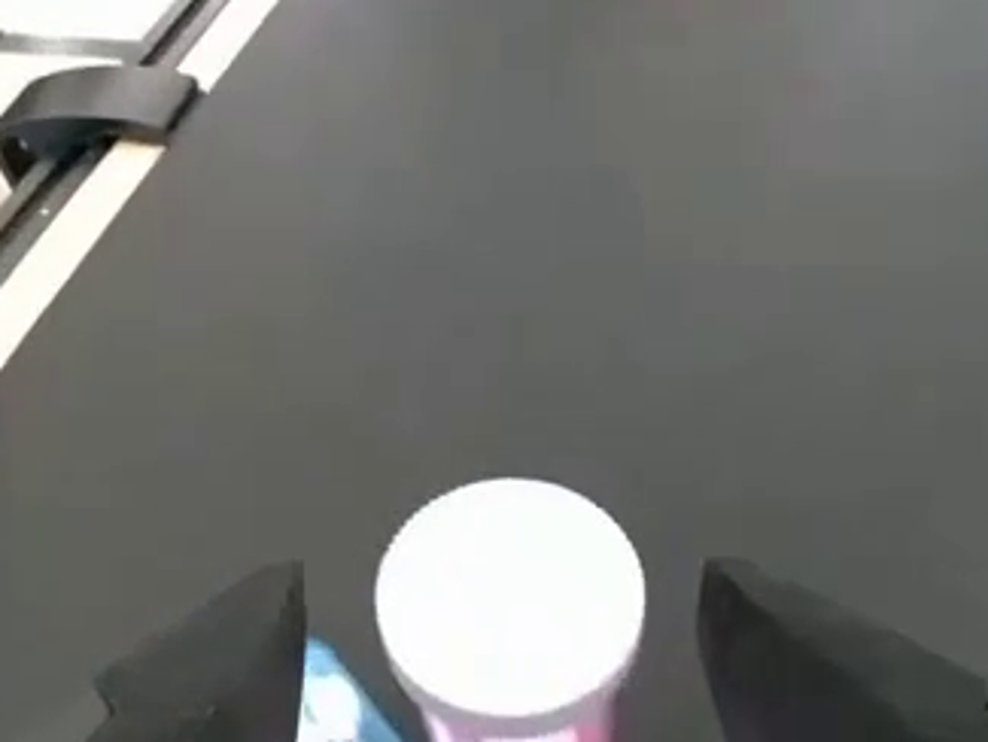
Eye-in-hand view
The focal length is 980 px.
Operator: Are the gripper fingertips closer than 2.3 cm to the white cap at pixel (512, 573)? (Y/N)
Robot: Y
